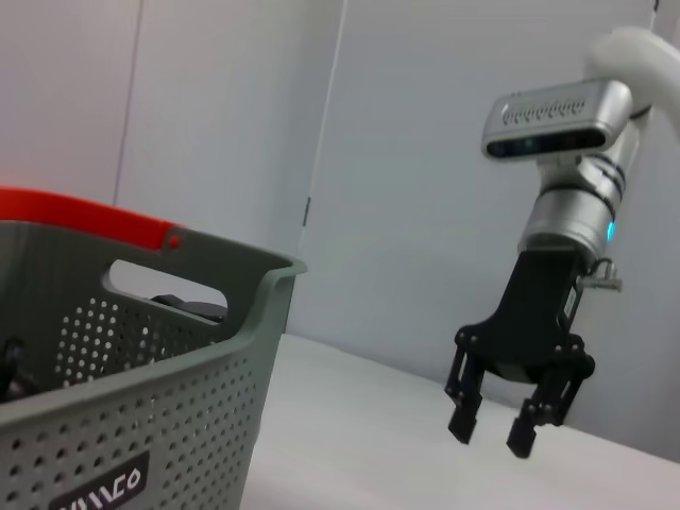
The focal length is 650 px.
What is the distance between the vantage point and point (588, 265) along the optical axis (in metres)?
0.437

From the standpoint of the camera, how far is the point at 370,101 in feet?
2.966

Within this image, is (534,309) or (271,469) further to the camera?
(271,469)

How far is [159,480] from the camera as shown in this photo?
315mm

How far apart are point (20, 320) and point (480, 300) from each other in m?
0.579

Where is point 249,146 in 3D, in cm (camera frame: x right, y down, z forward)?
(-10.1, -13.7, 78.0)

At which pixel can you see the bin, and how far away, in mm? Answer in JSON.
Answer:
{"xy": [159, 351], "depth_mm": 481}

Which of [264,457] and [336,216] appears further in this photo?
[336,216]

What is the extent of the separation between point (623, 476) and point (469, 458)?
17.5cm

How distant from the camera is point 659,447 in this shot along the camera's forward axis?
82.8 cm

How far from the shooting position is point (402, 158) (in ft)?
2.942

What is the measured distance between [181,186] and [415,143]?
35.2cm

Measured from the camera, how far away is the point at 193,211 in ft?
2.335

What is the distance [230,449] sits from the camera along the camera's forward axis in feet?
1.252

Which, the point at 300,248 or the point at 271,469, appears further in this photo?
the point at 300,248

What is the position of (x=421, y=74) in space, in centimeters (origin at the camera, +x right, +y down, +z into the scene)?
(11.9, -24.9, 87.8)

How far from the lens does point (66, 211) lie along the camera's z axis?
1.658 feet

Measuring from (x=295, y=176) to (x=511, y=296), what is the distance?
509 millimetres
